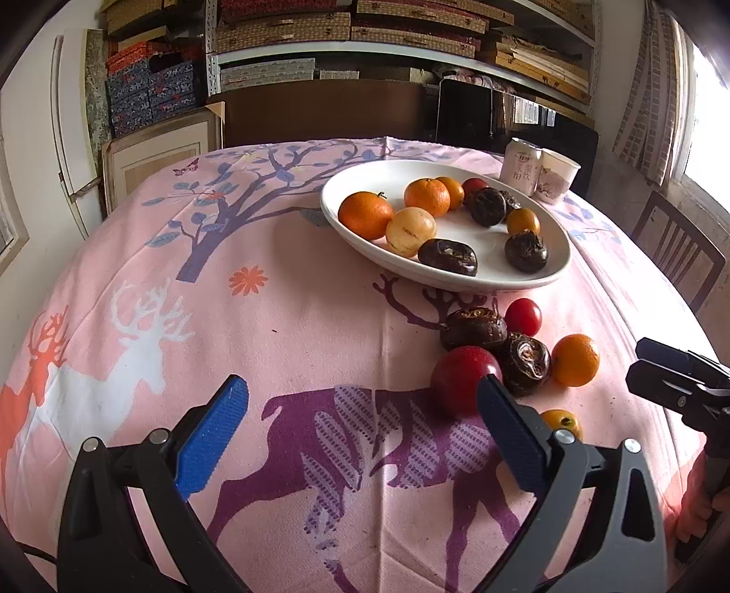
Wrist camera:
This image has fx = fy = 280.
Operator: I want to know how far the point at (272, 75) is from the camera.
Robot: It's about 81.9 cm away.
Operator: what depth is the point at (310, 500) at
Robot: I'd estimate 10.5 cm.
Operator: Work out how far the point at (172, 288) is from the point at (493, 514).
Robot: Straight line: 27.1 cm.
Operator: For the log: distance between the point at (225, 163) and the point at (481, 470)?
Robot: Close to 54.0 cm.
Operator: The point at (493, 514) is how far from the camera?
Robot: 9.7 cm from the camera.
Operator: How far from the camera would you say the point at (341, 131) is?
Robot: It's 98.0 cm away.
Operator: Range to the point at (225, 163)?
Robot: 41.5 cm from the camera.
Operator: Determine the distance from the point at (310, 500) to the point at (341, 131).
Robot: They're about 116.6 cm apart.
